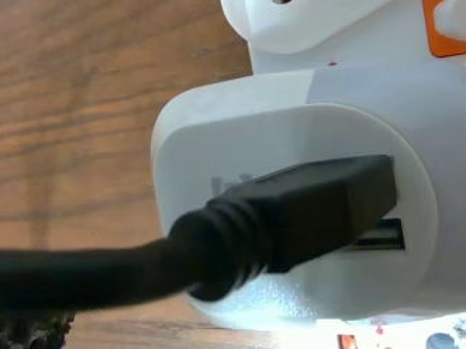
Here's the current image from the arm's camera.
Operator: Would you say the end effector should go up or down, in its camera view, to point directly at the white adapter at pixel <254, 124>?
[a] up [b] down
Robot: [a] up
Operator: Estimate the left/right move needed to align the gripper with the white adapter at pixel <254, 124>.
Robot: Left: 0.3 centimeters
